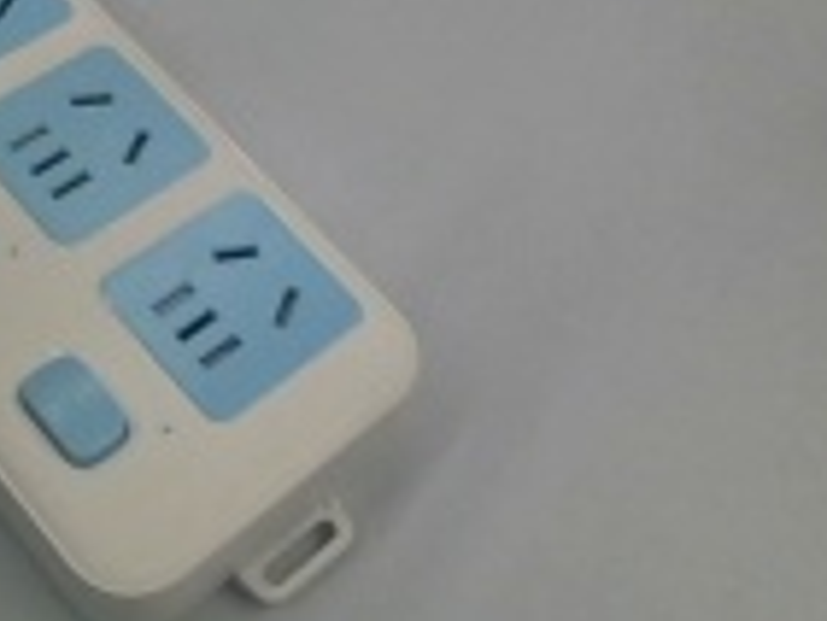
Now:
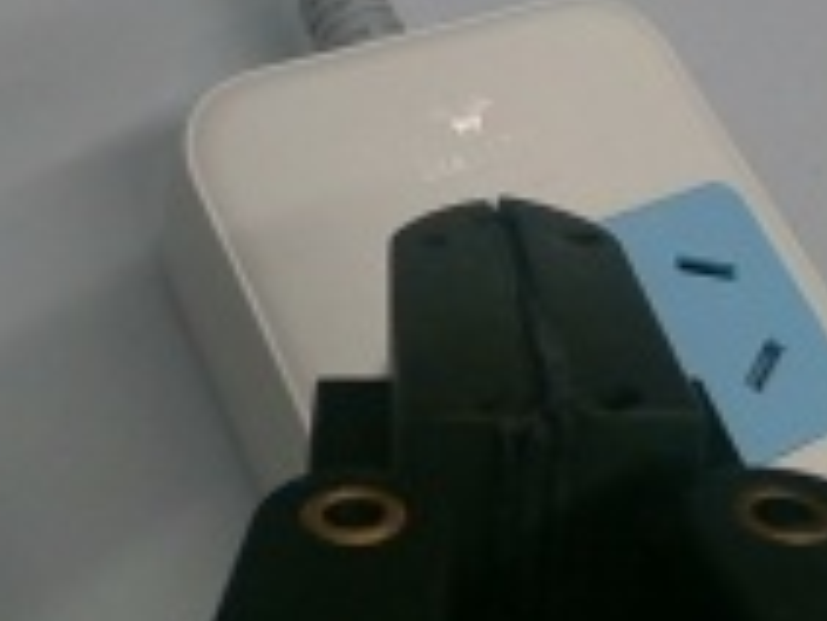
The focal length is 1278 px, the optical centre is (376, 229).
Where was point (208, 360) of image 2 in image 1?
out of view
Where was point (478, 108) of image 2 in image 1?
out of view
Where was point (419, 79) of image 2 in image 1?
out of view
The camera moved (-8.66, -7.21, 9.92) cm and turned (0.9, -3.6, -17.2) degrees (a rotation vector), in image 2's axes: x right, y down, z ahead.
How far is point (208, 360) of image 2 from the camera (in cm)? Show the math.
Match in image 1: out of view, so can't triangulate
Depth by eye ≈ 16.0 cm
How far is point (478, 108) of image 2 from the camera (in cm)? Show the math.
Match in image 1: out of view, so can't triangulate
Depth by eye ≈ 15.8 cm
